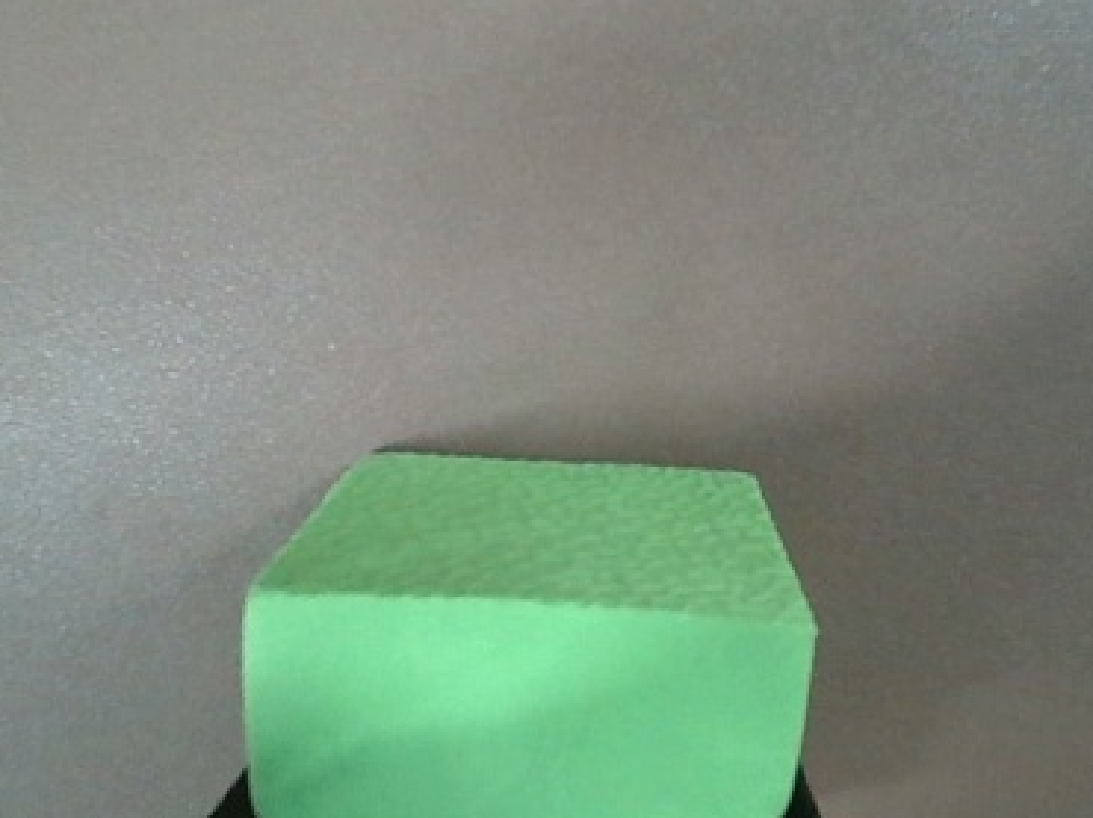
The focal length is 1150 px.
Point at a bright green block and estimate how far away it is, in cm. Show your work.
Position in the image: (530, 674)
Edges: (252, 764), (796, 764)
Span in the image = 796 − 252 = 544 px
Actual span ≈ 5.9 cm
Depth = focal length × actual span / span in the image = 1150 × 5.9 / 544 = 12.5 cm
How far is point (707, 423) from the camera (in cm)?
17.9
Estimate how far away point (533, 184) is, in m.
0.174
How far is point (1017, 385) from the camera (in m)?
0.179
